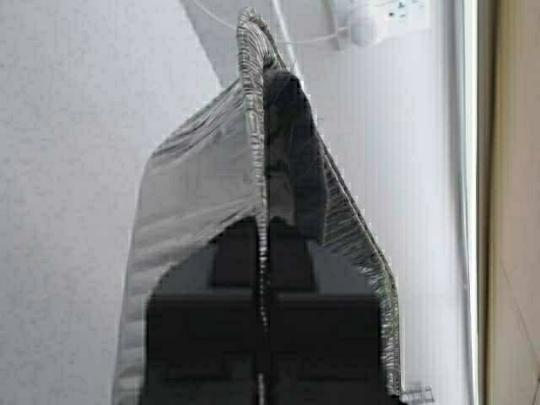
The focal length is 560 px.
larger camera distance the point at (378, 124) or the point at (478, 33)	the point at (378, 124)
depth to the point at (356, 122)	71.8 centimetres
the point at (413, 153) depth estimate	77.2 centimetres
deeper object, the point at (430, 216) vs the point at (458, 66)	the point at (430, 216)
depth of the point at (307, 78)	64.5 centimetres
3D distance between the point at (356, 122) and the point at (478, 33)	17.7 centimetres
